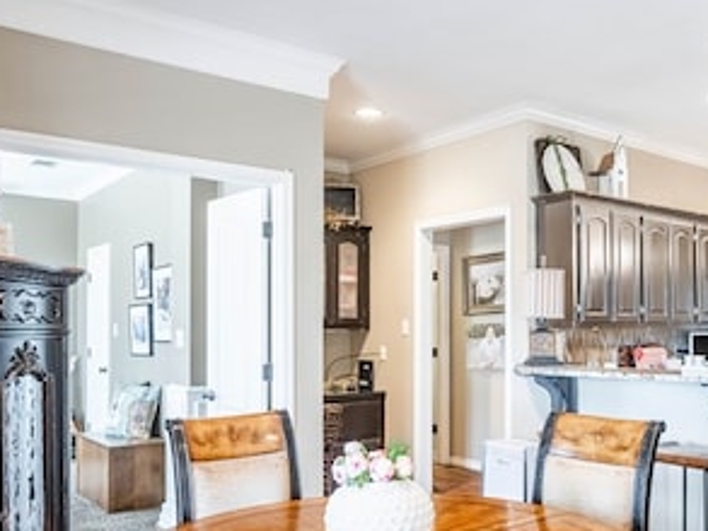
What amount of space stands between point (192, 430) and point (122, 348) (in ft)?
15.1

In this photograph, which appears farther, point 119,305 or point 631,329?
point 119,305

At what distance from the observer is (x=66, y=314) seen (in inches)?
117

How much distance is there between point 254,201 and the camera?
440 centimetres

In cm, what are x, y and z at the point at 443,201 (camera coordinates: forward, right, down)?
(568, 68, -46)

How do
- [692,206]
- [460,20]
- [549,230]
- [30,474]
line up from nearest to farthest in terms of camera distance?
[30,474]
[460,20]
[549,230]
[692,206]

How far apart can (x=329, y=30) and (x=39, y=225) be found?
5.21m

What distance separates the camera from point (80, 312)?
7.74 meters

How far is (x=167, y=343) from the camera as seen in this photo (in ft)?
19.2

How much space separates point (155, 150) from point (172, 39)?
535mm

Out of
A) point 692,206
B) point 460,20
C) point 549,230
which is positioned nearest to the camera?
point 460,20

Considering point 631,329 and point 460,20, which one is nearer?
point 460,20

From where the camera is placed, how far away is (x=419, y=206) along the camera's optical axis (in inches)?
233

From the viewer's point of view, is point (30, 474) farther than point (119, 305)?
No

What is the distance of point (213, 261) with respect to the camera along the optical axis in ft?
15.8

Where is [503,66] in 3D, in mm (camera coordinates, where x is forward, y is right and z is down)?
(4329, 851, -1097)

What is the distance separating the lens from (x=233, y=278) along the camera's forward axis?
457 cm

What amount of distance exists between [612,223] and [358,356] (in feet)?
8.20

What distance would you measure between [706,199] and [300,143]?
3.80 metres

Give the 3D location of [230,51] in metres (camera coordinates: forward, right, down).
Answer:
(4.11, -0.58, -1.05)

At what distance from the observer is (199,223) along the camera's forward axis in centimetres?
563

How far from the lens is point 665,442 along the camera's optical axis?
3469 millimetres

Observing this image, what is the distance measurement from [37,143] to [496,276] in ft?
13.1
